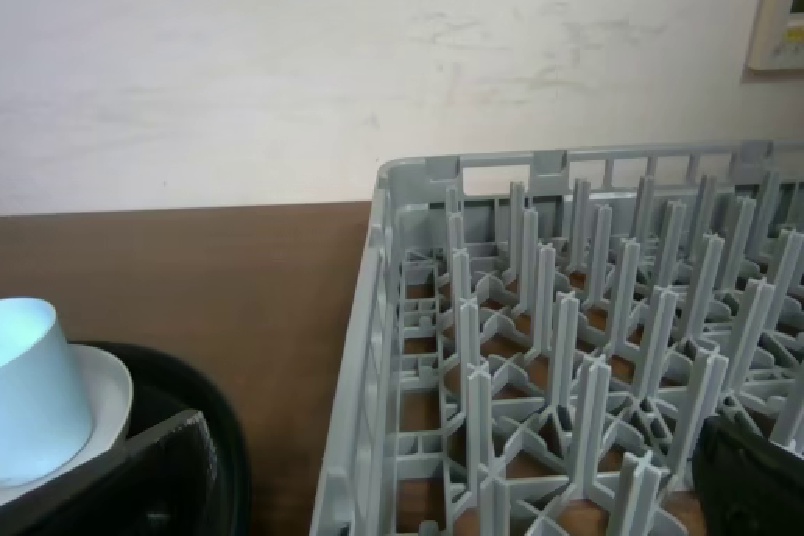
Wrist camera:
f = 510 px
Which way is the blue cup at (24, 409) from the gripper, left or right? Left
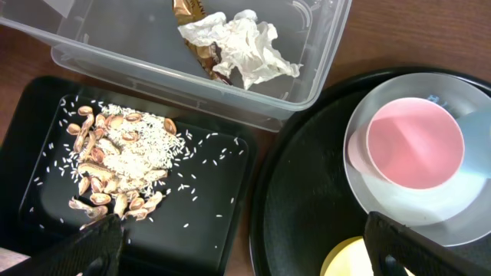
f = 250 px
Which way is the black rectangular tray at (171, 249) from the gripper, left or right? Left
